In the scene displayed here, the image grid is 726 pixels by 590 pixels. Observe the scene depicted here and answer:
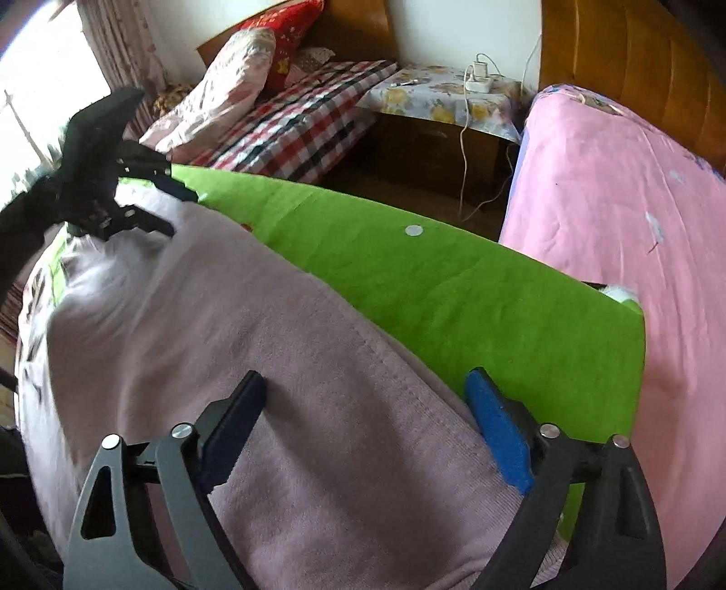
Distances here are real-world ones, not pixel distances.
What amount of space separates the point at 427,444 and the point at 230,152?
2.893 feet

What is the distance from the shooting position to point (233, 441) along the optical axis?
8.1cm

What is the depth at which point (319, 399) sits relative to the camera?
0.346 feet

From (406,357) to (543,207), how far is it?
31.2 centimetres

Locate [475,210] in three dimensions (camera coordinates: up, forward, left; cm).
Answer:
(32.0, 89.3, -39.2)

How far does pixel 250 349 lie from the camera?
0.409 ft

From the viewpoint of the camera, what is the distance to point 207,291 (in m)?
0.15

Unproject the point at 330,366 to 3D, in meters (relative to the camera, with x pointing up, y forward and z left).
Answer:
(-0.026, 0.110, 0.013)

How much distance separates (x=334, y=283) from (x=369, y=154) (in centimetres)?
101.7

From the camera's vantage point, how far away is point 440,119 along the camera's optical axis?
722 millimetres

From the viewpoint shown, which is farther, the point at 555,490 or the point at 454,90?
the point at 454,90

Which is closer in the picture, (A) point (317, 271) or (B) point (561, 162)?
(A) point (317, 271)

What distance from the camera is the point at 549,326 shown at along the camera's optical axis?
11.9 cm

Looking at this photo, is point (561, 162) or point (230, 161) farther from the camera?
point (230, 161)

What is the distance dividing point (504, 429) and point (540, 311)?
0.08 metres

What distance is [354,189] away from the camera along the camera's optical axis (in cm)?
104.6

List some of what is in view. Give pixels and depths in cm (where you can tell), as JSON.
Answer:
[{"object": "pink cover", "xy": [635, 191]}, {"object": "checked blanket", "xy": [309, 123], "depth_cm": 72.4}, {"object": "pants", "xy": [227, 327], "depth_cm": 13.4}, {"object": "nightstand", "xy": [445, 95], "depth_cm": 66.0}, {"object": "green cloth", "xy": [454, 282], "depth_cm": 14.2}]

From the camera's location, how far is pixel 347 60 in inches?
36.75
